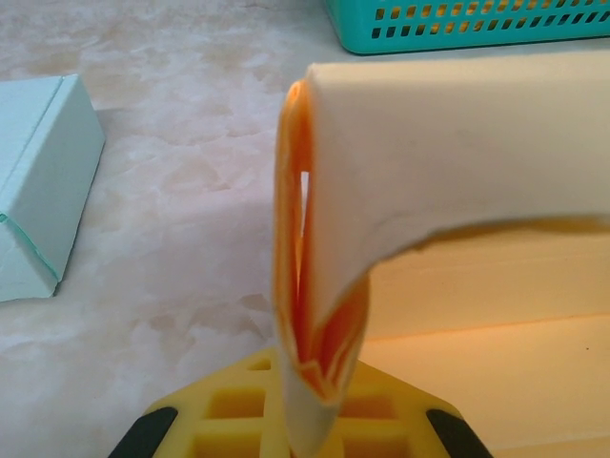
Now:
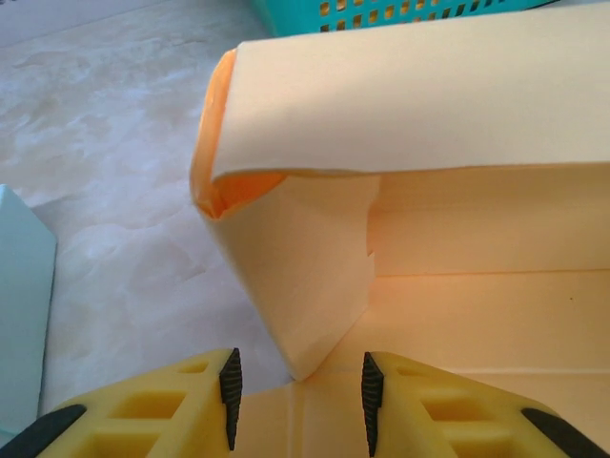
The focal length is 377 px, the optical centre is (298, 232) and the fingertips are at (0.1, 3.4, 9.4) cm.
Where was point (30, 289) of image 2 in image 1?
[78, 167]
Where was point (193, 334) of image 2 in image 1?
[208, 234]
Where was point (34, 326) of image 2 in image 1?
[77, 197]
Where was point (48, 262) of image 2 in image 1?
[94, 156]
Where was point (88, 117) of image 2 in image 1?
[150, 49]
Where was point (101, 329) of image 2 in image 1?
[131, 214]
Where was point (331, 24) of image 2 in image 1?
[383, 28]
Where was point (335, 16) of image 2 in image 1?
[387, 22]
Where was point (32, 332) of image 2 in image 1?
[75, 200]
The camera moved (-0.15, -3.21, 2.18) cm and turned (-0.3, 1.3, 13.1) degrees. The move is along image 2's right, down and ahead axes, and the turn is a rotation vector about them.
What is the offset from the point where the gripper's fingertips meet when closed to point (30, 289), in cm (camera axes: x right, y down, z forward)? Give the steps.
Same point in image 1: (78, 167)
Lens distortion: small
Without the rotation = (78, 167) rotated by (0.3, -1.3, -13.1) degrees = (57, 217)
Parallax in y = 217 - 289 = -72 px
Pixels from centre = 217 - 232 = -15 px
Depth = (focal length * move down - pixels from centre * move ahead) / parallax = (377 * (-3.21) - (-15) * 2.18) / (-72) = (-1210.17 - (-32.7)) / (-72) = -1177.47 / (-72) = 16.4 cm
Right of the camera ~ -11.9 cm
Down from the camera ~ 2.5 cm
Offset = (right, down, depth) - fingertips = (-11.9, 2.5, 16.4) - (0.1, 3.4, 9.4) = (-12.0, -0.9, 7.0) cm
Between the fingers? no
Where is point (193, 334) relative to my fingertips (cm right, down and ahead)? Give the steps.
Same point in image 1: (208, 234)
Lens distortion: small
Without the rotation = (208, 234) rotated by (0.3, -1.3, -13.1) degrees = (202, 253)
Parallax in y = 253 - 334 = -81 px
Pixels from centre = 253 - 232 = 21 px
Depth = (focal length * move down - pixels from centre * move ahead) / parallax = (377 * (-3.21) - 21 * 2.18) / (-81) = (-1210.17 - 45.78) / (-81) = -1255.95 / (-81) = 15.5 cm
Right of the camera = (x - centre x) * depth / focal length = (193 - 298) * 15.5 / 377 = -4.3 cm
Down from the camera = (y - centre y) * depth / focal length = (334 - 232) * 15.5 / 377 = 4.2 cm
Offset = (right, down, depth) - fingertips = (-4.3, 4.2, 15.5) - (0.1, 3.4, 9.4) = (-4.4, 0.8, 6.1) cm
Between the fingers? no
